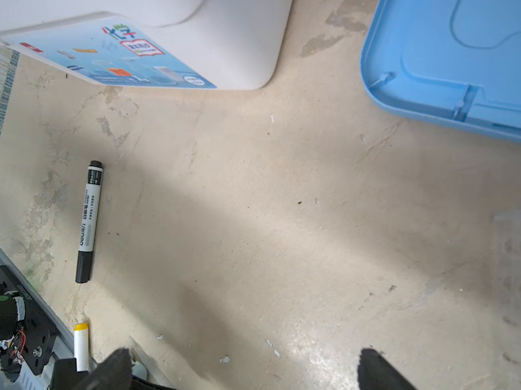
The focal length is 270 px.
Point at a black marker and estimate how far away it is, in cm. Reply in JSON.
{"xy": [95, 169], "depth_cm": 33.2}
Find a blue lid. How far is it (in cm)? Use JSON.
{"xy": [503, 60], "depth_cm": 15.5}
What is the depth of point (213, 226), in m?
0.254
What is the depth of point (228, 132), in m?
0.253
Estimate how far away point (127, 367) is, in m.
0.094
